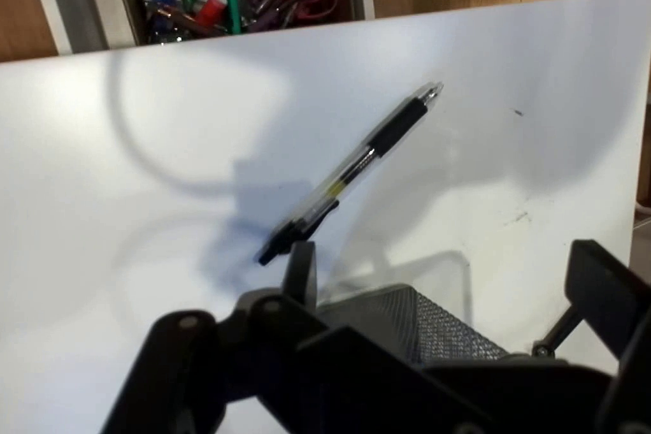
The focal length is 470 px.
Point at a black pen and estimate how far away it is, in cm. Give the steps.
Location: (295, 231)
Edge pixels: (260, 264), (442, 85)
Size in pixels = √((442 − 260)² + (264 − 85)²) = 255 px
True size ≈ 14.5 cm
Depth = focal length × true size / size in pixels = 470 × 14.5 / 255 = 26.7 cm
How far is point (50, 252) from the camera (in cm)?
23.0
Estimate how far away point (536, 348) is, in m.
0.36
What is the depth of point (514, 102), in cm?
28.8
